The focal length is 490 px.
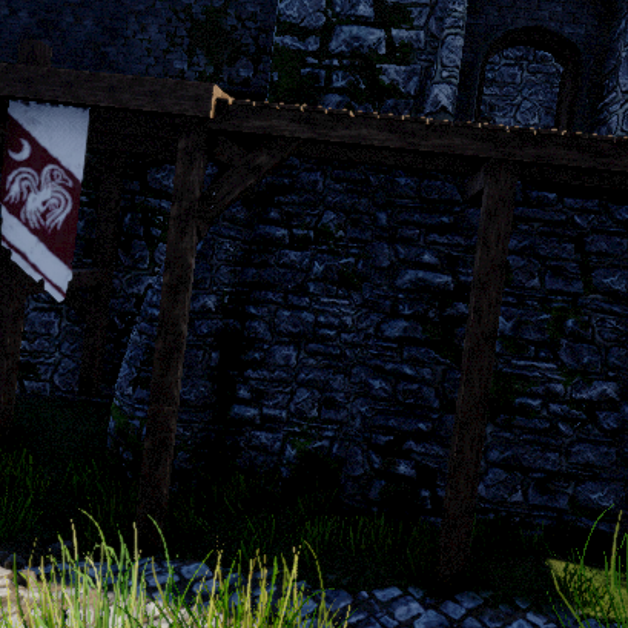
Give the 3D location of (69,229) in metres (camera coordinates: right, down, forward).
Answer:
(-3.37, -1.24, 7.13)

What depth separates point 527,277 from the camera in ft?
26.1

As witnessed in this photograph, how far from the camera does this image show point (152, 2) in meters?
10.8

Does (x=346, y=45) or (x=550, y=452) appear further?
(x=346, y=45)

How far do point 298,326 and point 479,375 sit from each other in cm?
336

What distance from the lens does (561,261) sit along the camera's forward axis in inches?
312

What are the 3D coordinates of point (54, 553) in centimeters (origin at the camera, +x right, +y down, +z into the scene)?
(-319, 292, 692)

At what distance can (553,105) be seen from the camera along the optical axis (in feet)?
49.2

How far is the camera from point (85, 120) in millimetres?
6885

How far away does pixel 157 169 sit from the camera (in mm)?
11915

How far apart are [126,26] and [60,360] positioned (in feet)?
26.5

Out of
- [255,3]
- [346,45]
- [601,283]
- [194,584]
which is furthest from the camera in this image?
[255,3]

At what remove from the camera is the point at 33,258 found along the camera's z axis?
7.23 meters

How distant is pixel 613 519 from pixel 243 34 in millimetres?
11929

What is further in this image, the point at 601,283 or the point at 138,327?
the point at 138,327

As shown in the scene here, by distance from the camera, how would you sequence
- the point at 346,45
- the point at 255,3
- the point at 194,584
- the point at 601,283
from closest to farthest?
1. the point at 194,584
2. the point at 601,283
3. the point at 346,45
4. the point at 255,3

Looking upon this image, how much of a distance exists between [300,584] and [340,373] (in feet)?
9.89

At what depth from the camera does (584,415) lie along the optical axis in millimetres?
7803

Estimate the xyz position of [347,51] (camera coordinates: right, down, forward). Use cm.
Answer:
(63, -485, 848)

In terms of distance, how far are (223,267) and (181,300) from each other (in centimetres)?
188

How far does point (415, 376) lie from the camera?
26.7 feet

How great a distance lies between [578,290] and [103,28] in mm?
11575
